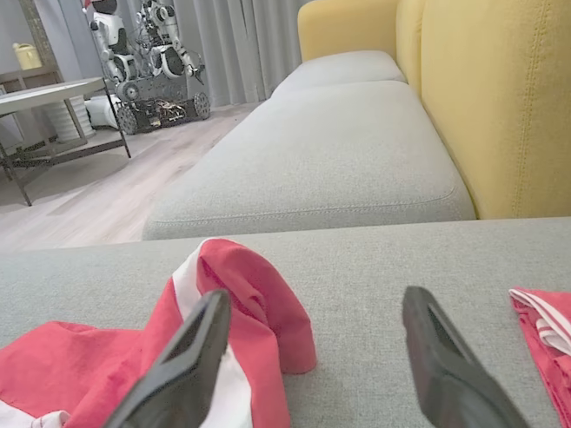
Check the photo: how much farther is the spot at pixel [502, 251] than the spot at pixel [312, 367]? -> Approx. 0.105 m
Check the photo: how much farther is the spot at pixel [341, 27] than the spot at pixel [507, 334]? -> Approx. 2.498 m
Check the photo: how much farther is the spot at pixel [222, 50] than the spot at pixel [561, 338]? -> Approx. 3.557 m
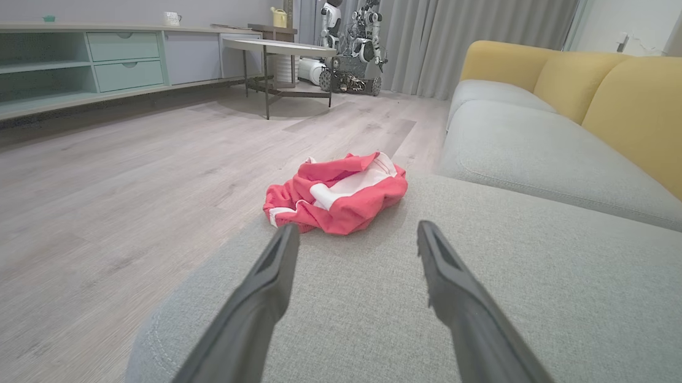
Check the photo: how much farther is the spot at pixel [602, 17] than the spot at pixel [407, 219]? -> Approx. 1.787 m
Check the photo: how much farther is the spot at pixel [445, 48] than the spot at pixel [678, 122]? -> Approx. 2.665 m
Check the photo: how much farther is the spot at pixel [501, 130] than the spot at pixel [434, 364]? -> Approx. 0.712 m
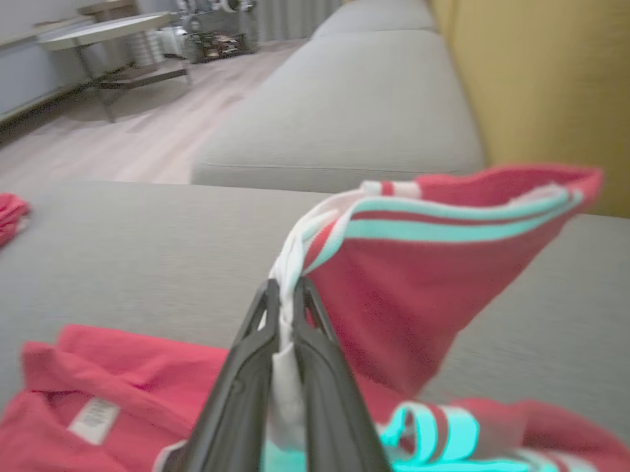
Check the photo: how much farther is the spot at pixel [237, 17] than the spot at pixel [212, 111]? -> Approx. 1.071 m
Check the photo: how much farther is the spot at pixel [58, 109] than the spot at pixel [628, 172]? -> Approx. 1.816 m
